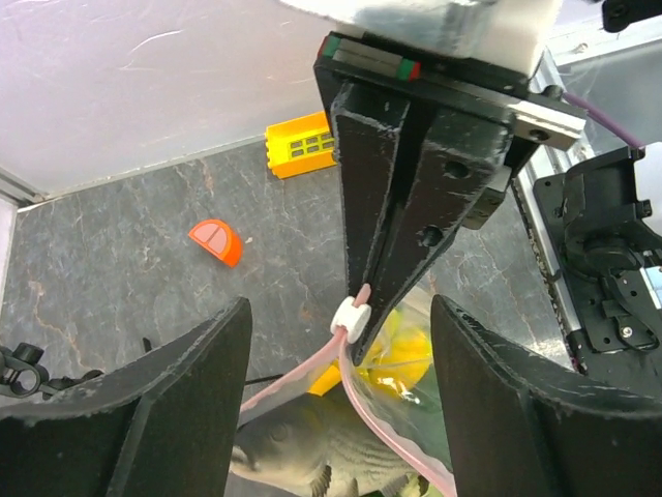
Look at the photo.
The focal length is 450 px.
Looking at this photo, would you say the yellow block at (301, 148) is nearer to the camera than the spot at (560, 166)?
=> no
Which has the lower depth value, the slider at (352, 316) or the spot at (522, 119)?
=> the spot at (522, 119)
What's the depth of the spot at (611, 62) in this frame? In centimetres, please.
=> approximately 54.3 cm
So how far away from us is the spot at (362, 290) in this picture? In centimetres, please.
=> approximately 17.2 cm
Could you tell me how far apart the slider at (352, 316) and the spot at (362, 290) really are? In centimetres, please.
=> approximately 1.1 cm
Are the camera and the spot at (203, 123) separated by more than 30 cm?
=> yes
